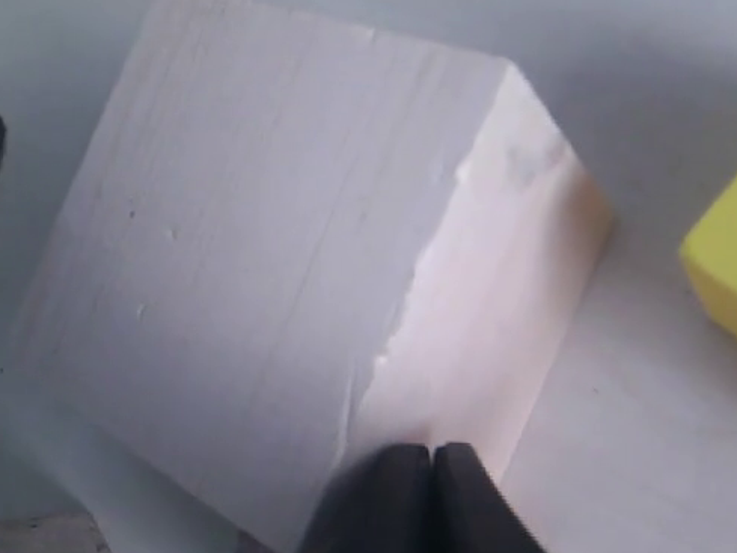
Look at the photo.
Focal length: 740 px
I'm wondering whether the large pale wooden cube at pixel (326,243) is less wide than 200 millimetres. yes
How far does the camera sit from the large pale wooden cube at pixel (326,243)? 115 millimetres.
